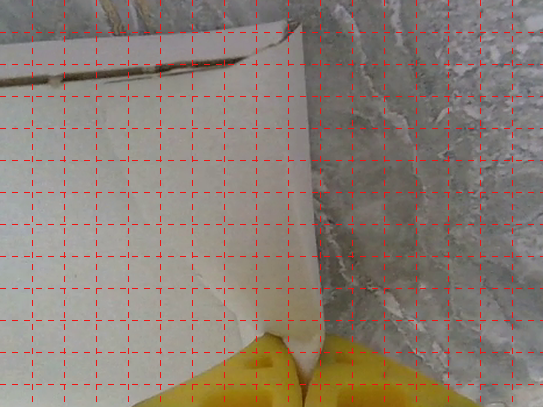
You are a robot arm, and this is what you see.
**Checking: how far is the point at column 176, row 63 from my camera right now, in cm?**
8.6 centimetres or so.

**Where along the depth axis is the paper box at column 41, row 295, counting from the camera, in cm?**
12.3 centimetres or so.

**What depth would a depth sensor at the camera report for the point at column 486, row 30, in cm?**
7.5 centimetres from the camera.

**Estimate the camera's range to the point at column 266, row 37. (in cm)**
It's about 8.2 centimetres away.

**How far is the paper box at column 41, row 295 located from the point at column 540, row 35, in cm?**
Looks like 12.9 centimetres.

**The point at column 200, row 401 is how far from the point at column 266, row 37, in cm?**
6.2 centimetres or so.

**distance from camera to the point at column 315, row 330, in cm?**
9.7 centimetres, roughly.

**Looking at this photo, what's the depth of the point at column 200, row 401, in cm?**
Depth: 7.0 centimetres.

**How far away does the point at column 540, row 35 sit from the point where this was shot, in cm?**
It's roughly 7.3 centimetres from the lens.

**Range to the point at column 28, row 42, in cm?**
9.3 centimetres from the camera.

